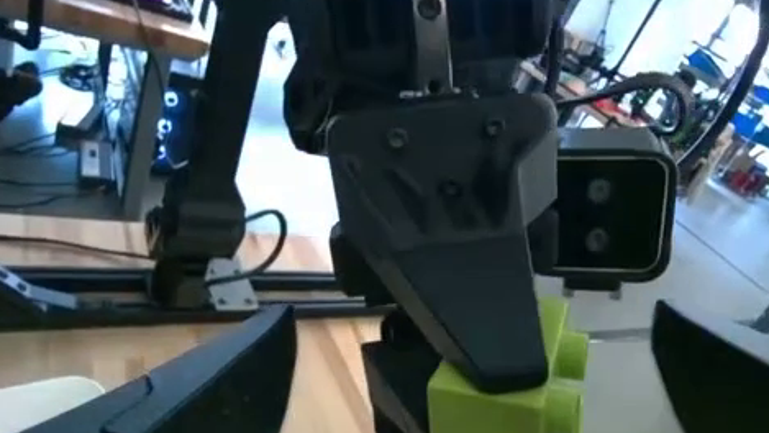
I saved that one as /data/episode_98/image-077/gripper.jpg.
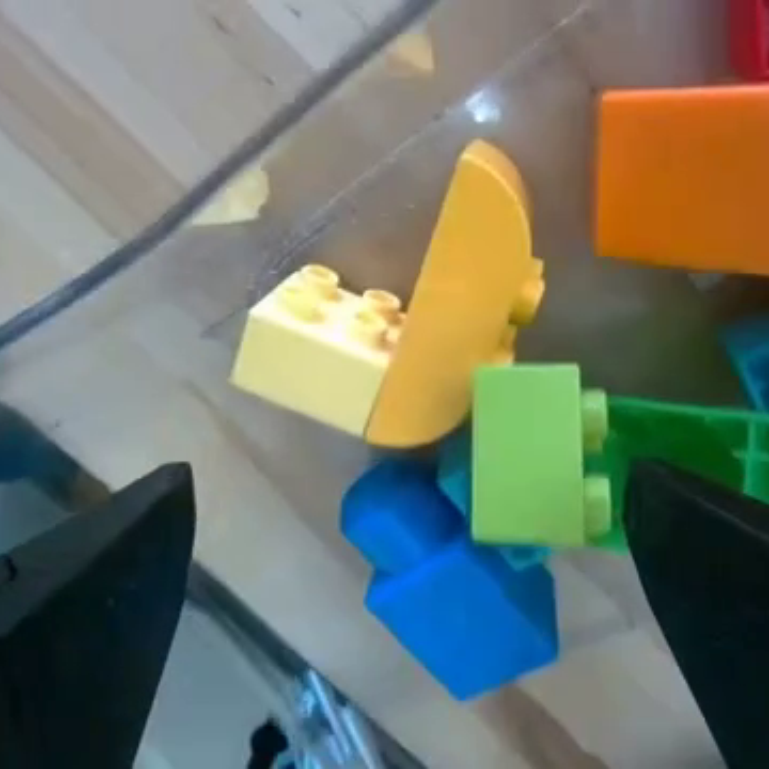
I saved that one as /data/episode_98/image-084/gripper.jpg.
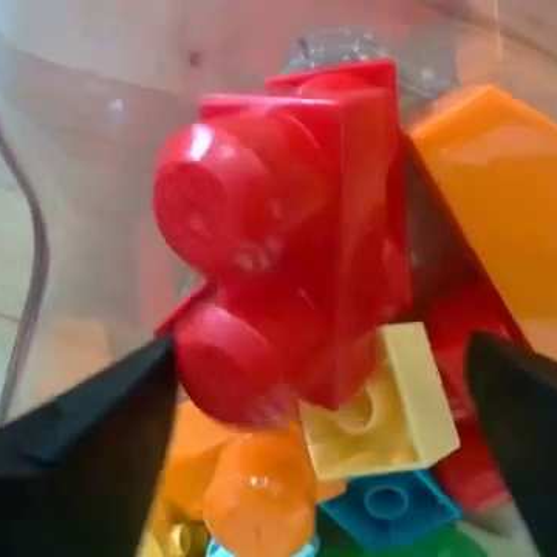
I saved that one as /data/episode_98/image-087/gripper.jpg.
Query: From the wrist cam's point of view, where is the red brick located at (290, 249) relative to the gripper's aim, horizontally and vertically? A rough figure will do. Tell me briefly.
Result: Shift it 1 cm to the left and 3 cm up.
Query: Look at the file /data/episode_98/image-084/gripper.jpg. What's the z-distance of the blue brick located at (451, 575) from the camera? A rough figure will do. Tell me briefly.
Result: Its depth is about 16 cm.
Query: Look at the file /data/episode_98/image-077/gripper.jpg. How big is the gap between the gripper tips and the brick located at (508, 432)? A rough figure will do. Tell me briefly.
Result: The brick located at (508, 432) is 2 cm away.
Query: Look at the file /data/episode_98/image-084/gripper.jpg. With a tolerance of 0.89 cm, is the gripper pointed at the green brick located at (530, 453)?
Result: Nope.
